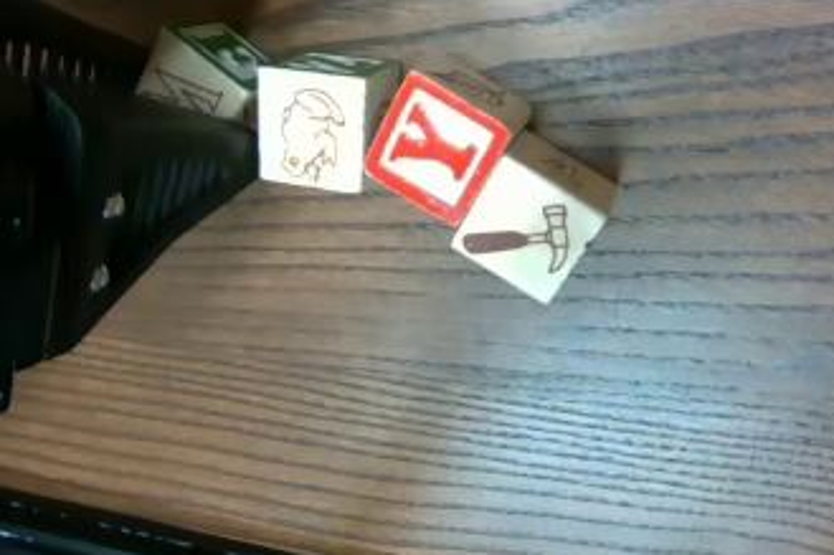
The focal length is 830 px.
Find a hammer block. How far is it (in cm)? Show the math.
Pixel: (543, 206)
Opposite edges: (485, 187), (585, 247)
Size in the image = √((585 − 485)² + (247 − 187)²) = 117 px
Real size ≈ 2.9 cm
Depth = focal length × real size / size in the image = 830 × 2.9 / 117 = 20.6 cm
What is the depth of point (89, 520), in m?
0.346
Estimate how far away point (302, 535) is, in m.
0.319
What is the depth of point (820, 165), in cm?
20.7
